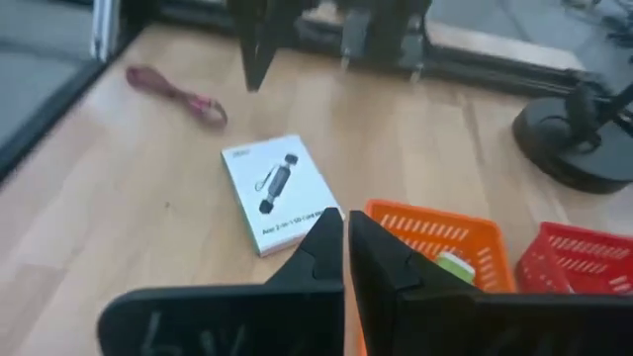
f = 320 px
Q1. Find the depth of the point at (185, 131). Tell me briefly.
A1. 35.3 cm, roughly.

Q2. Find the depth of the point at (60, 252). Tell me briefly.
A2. 25.3 cm, roughly.

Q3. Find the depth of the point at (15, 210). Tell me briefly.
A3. 26.9 cm, roughly.

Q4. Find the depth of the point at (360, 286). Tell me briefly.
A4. 7.9 cm, roughly.

